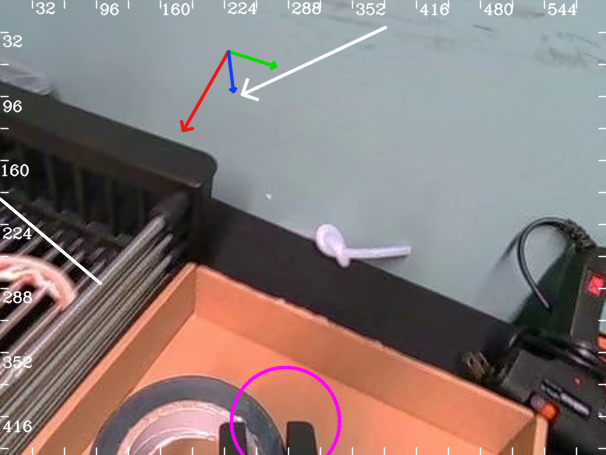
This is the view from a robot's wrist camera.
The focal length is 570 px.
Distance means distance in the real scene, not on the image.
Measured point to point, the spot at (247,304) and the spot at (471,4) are 19.4 centimetres apart.
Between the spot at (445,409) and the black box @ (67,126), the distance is 26.2 centimetres.
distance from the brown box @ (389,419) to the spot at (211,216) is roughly 19.5 centimetres
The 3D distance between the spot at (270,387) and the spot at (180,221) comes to 10.4 centimetres.
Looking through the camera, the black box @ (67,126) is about 32.5 centimetres away.
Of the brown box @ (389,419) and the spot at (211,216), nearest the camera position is the brown box @ (389,419).
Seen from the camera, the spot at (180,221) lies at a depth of 30.7 centimetres.
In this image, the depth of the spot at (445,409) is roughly 30.3 centimetres.
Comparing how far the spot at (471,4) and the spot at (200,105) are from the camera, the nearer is the spot at (471,4).
